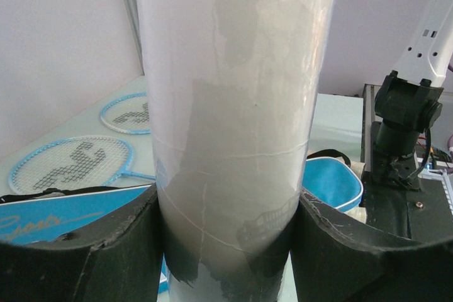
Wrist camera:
[request] Which horizontal direction in the camera image points from the long white tube located at (234, 50) toward the strap located at (329, 152): right or left?
[A] left
[B] right
[reply] B
[request] To centre the strap located at (329, 152) in the photo, should the strap located at (329, 152) be slid left or right, as seen from the camera?
[A] right
[B] left
[reply] B
